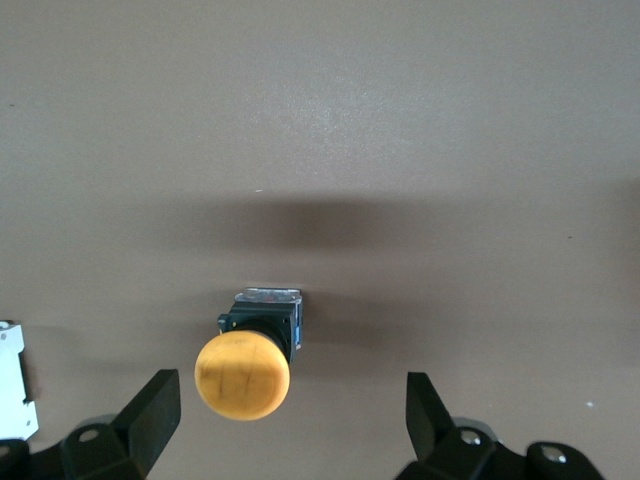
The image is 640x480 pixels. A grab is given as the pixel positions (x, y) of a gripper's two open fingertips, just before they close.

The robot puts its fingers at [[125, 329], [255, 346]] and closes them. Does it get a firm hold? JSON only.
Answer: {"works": false, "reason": "finger_hits_object"}

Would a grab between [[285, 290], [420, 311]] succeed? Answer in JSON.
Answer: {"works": false, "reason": "finger_hits_object"}

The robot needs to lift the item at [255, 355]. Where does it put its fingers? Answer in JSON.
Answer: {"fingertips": [[196, 319], [314, 373]]}

